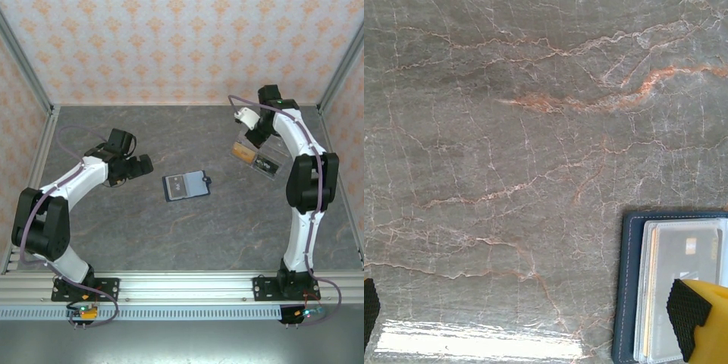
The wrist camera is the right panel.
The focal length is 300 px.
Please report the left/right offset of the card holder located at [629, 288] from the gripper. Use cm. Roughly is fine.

For the card holder located at [629, 288]: 7 cm right.

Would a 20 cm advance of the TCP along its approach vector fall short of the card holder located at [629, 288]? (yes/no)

no

